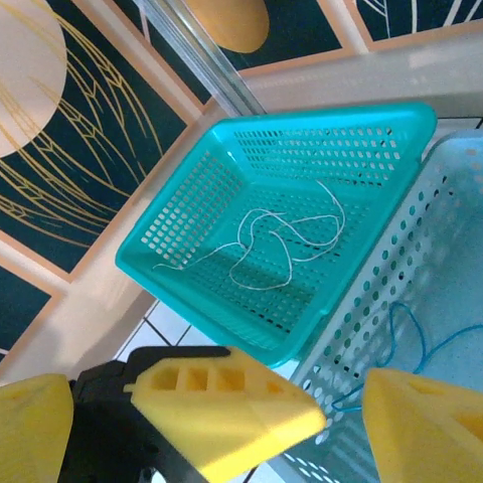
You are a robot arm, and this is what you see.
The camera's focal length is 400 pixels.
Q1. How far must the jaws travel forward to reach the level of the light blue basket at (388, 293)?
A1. 20.7cm

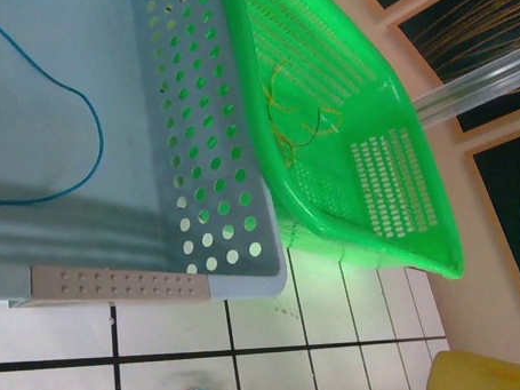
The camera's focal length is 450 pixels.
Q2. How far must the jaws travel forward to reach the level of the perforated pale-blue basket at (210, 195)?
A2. 18.2cm

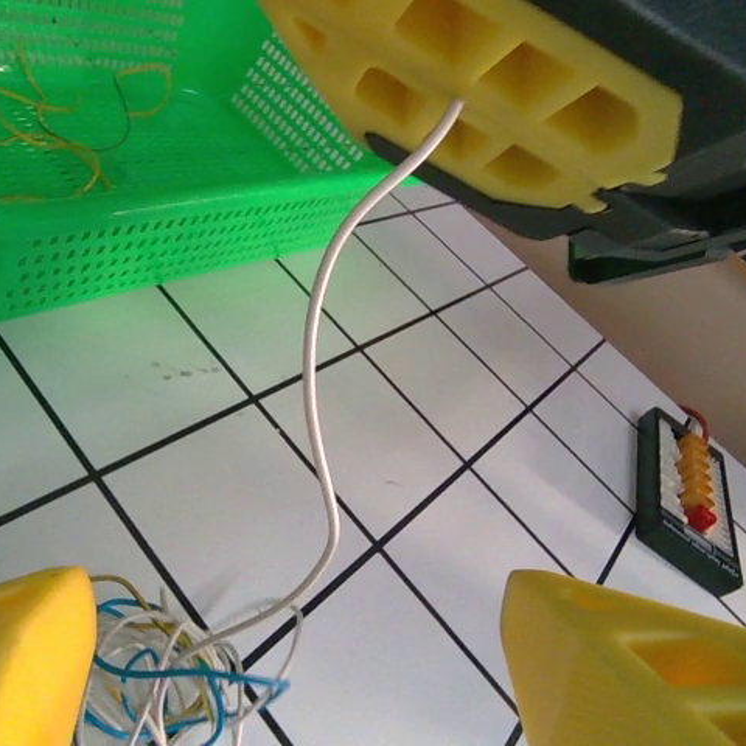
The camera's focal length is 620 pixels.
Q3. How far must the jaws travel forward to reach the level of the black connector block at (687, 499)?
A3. 27.3cm

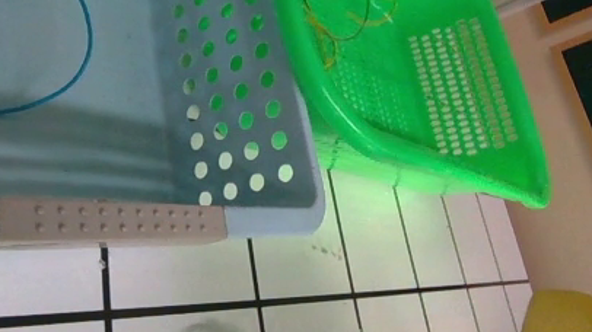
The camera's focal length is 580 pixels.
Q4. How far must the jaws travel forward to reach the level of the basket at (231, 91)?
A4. 18.4cm

